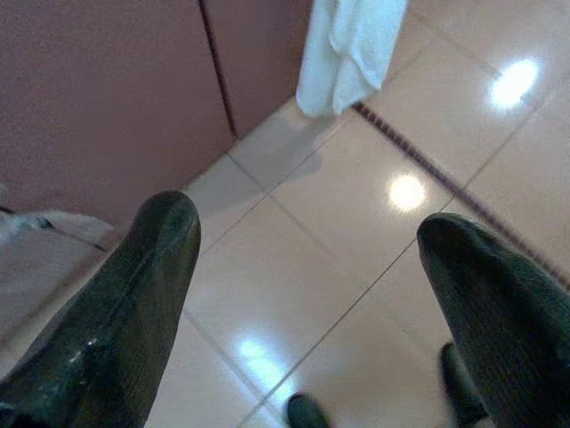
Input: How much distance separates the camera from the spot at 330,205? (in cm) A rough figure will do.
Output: 76
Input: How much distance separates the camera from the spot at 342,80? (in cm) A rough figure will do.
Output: 64
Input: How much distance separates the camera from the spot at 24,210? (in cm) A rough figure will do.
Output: 45
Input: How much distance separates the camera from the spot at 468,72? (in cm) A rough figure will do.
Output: 85
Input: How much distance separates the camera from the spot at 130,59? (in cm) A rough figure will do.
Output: 40
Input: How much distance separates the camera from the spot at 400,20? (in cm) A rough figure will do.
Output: 49
